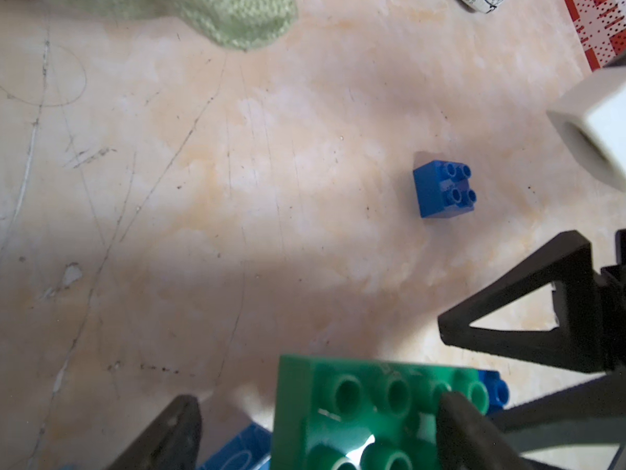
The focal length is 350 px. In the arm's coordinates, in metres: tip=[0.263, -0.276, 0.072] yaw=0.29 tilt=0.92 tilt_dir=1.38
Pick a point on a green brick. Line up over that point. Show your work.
Green brick: at (353, 437)
Spot straight below the gripper: (315, 412)
Error right in the picture ≈ 0.002 m
Error up in the picture ≈ -0.004 m
Picture right, in the arm's axes = (cos(yaw), sin(yaw)) = (cos(0.29), sin(0.29)) = (0.958, 0.286)
Picture up, in the arm's axes = (-sin(yaw), cos(yaw)) = (-0.286, 0.958)
Move = error right × picture right + error up × picture up = 0.002 × (0.958, 0.286) + (-0.004) × (-0.286, 0.958) = (0.003, -0.003) m
Target = tip + move = (0.263, -0.276) + (0.003, -0.003) = (0.266, -0.279) m
Length of the move = √(0.003² + (-0.003)²) = 0.004 m
Lined up before moving (within 0.02 m)? 0.004 < 0.02, so yes
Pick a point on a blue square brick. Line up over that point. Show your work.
Blue square brick: at (447, 196)
Spot straight below the gripper: (315, 412)
Error right in the picture ≈ 0.121 m
Error up in the picture ≈ 0.094 m
Picture right, in the arm's axes = (cos(yaw), sin(yaw)) = (cos(0.29), sin(0.29)) = (0.958, 0.286)
Picture up, in the arm's axes = (-sin(yaw), cos(yaw)) = (-0.286, 0.958)
Move = error right × picture right + error up × picture up = 0.121 × (0.958, 0.286) + 0.094 × (-0.286, 0.958) = (0.089, 0.125) m
Target = tip + move = (0.263, -0.276) + (0.089, 0.125) = (0.352, -0.151) m
Length of the move = √(0.089² + 0.125²) = 0.153 m
Lined up before moving (within 0.02 m)? 0.153 ≥ 0.02, so no
